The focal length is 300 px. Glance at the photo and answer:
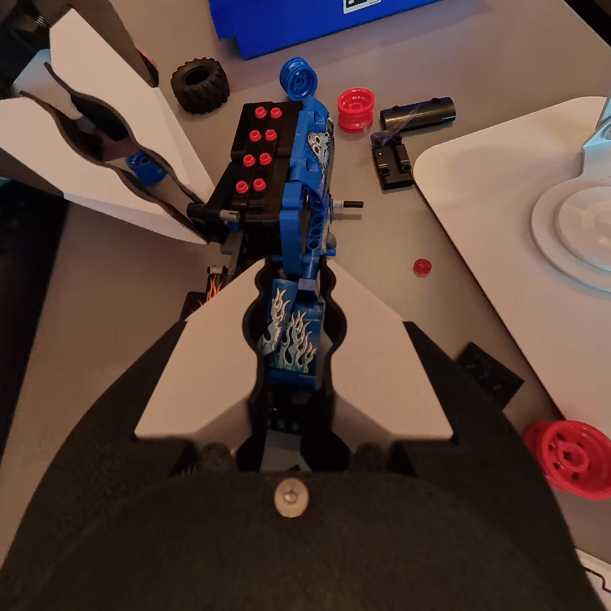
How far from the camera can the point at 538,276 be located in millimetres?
190

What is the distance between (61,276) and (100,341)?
80 mm

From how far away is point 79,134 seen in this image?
0.449ft

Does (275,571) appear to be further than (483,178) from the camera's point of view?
No

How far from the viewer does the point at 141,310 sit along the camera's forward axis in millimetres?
222

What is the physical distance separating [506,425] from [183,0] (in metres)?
0.60

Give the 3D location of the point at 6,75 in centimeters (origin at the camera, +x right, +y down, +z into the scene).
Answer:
(-13.3, -10.3, 12.3)

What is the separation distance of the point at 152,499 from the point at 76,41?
17.2 cm

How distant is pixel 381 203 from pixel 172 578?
9.20 inches

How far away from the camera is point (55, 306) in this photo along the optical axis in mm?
234

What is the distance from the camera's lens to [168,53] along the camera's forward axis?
350mm

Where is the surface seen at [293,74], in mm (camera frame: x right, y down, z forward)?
(-11, -209, 257)

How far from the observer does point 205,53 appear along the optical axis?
33.9cm

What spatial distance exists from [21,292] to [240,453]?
0.21 meters

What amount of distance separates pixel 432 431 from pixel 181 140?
0.495 feet

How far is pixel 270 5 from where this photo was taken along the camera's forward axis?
278mm

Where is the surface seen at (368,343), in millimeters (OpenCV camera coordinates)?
(18, 11, 87)

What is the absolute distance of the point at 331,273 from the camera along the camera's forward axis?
0.12 meters

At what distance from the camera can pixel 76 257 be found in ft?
0.82
